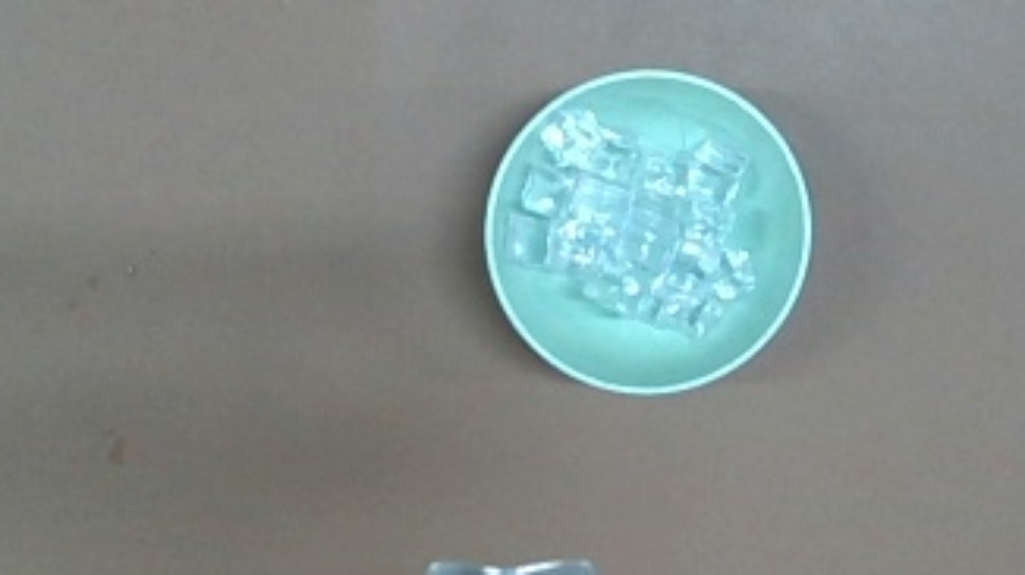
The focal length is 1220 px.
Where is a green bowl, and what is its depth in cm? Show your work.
Location: (614, 353)
Endpoints: (485, 232), (809, 232)
Apparent size = 809 - 485 = 324 px
Actual size ≈ 13.6 cm
Distance = focal length × actual size / apparent size = 1220 × 13.6 / 324 = 51.2 cm
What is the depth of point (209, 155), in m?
0.543
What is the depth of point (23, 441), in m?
0.557
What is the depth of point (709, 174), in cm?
53.3
